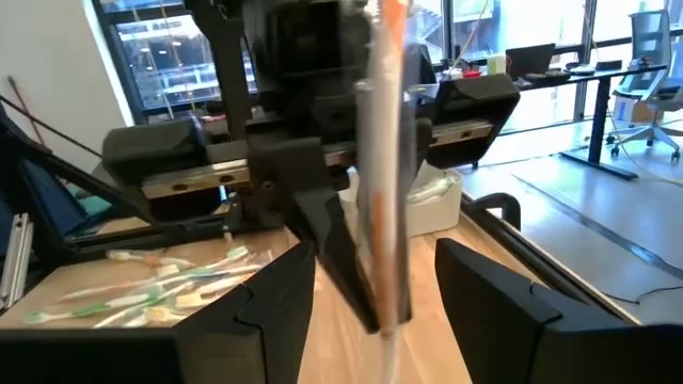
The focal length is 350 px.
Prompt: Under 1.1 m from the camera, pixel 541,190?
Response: No

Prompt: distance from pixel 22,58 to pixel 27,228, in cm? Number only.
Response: 332

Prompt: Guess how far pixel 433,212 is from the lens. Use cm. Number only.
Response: 54

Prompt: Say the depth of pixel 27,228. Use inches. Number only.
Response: 22

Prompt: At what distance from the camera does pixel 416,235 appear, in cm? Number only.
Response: 55

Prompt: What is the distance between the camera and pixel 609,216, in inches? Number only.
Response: 85

